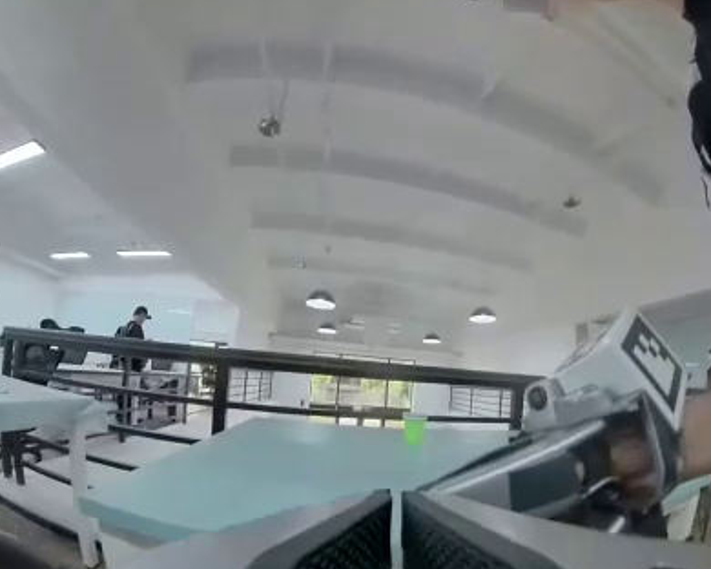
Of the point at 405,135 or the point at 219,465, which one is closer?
the point at 219,465

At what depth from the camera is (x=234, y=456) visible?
0.49m

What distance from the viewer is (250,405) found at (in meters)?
1.07

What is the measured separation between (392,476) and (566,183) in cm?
439.8

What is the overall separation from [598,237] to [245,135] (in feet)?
18.12

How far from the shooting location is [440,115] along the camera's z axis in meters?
2.91

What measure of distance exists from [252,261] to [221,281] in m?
1.29

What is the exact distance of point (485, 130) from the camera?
2.92 meters

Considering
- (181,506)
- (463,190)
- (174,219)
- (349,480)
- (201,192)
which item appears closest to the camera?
(181,506)

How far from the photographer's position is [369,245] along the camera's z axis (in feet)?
18.44

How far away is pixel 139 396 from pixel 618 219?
5840 millimetres

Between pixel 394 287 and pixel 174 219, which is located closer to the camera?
pixel 174 219

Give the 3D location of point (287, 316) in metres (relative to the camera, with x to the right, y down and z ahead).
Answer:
(-1.877, 0.830, 7.486)

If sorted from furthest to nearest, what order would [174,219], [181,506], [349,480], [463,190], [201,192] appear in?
1. [463,190]
2. [201,192]
3. [174,219]
4. [349,480]
5. [181,506]

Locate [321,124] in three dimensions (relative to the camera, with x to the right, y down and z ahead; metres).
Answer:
(-0.432, -1.950, 3.304)

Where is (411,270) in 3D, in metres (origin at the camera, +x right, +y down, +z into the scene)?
(1.264, -0.338, 6.314)

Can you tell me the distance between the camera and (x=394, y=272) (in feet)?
21.39

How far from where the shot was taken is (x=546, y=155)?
2961 mm

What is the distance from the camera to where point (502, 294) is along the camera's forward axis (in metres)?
6.48

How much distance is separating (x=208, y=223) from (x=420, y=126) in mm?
2987

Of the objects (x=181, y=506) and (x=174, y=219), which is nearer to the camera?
(x=181, y=506)

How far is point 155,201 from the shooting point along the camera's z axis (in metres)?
2.64

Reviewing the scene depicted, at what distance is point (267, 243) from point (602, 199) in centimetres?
594.3
